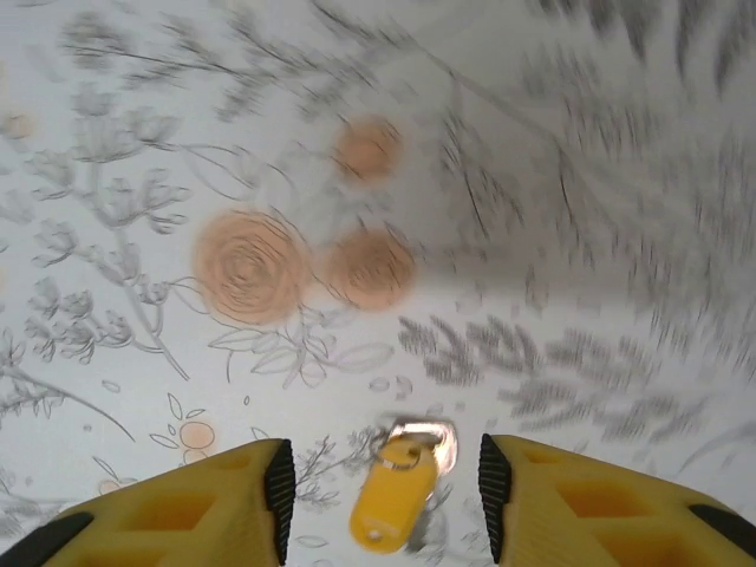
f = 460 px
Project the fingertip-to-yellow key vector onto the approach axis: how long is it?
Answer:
4.5 cm
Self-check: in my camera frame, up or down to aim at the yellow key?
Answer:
down
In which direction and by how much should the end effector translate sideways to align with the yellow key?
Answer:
0.7 cm to the right
